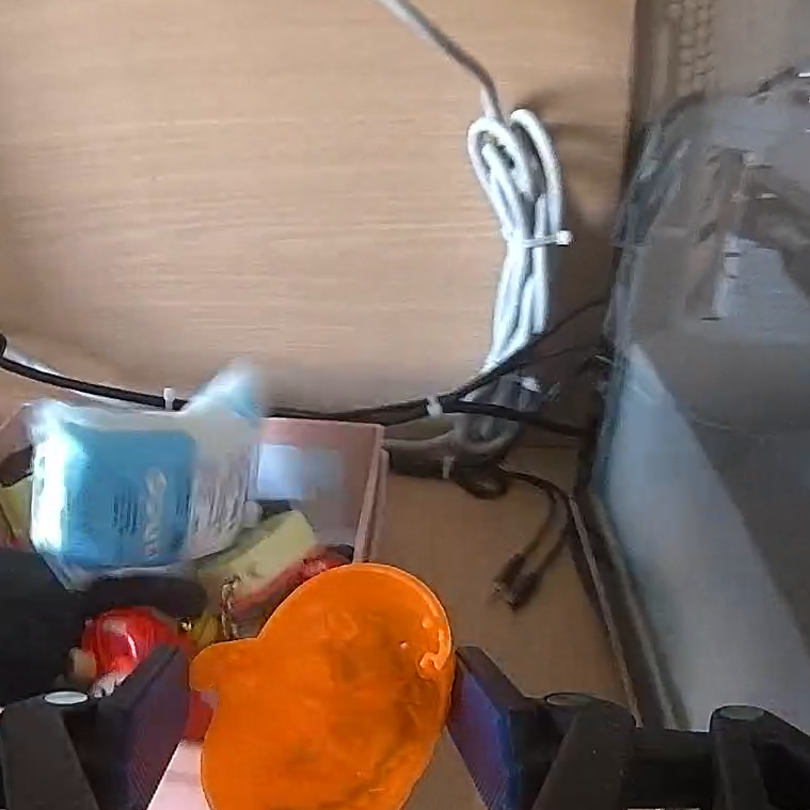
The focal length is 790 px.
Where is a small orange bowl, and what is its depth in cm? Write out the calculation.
Position in the image: (330, 709)
Opposite edges: (205, 796), (451, 634)
Span in pixels = √((451 - 205)² + (796 - 634)²) = 295 px
True span ≈ 4.8 cm
Depth = focal length · true span / span in pixels = 790 · 4.8 / 295 = 12.9 cm
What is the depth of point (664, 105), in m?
0.278
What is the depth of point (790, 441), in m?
0.202
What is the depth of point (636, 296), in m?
0.313
